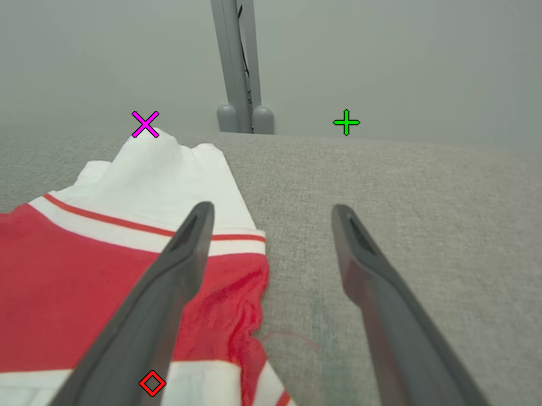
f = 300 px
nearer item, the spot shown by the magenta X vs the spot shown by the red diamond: The spot shown by the red diamond
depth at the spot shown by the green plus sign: 53 centimetres
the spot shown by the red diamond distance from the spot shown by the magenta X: 64 centimetres
